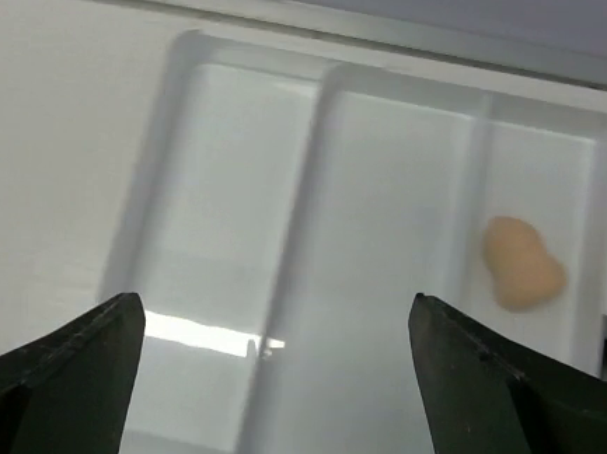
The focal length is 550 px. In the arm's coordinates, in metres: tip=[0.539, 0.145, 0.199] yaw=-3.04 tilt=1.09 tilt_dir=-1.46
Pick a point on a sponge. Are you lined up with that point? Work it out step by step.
Sponge: pixel (523, 264)
Going straight down, the gripper lands at: (286, 335)
Error right in the picture ≈ 0.135 m
Error up in the picture ≈ 0.039 m
Picture right, in the arm's axes = (cos(yaw), sin(yaw)) = (cos(-3.04), sin(-3.04)) = (-0.995, -0.101)
Picture up, in the arm's axes = (-sin(yaw), cos(yaw)) = (0.101, -0.995)
Move = error right × picture right + error up × picture up = 0.135 × (-0.995, -0.101) + 0.039 × (0.101, -0.995) = (-0.130, -0.052) m
New position = tip + move = (0.539, 0.145) + (-0.130, -0.052) = (0.409, 0.093) m
Length of the move = √((-0.130)² + (-0.052)²) = 0.140 m
Lined up (within 0.02 m)? 0.140 ≥ 0.02, so no
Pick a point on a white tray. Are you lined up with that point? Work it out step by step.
White tray: pixel (181, 49)
Going straight down, the gripper lands at: (286, 335)
Error right in the picture ≈ -0.067 m
Error up in the picture ≈ 0.182 m
Picture right, in the arm's axes = (cos(yaw), sin(yaw)) = (cos(-3.04), sin(-3.04)) = (-0.995, -0.101)
Picture up, in the arm's axes = (-sin(yaw), cos(yaw)) = (0.101, -0.995)
Move = error right × picture right + error up × picture up = -0.067 × (-0.995, -0.101) + 0.182 × (0.101, -0.995) = (0.085, -0.174) m
New position = tip + move = (0.539, 0.145) + (0.085, -0.174) = (0.624, -0.029) m
Length of the move = √(0.085² + (-0.174)²) = 0.194 m
Lined up (within 0.02 m)? 0.194 ≥ 0.02, so no
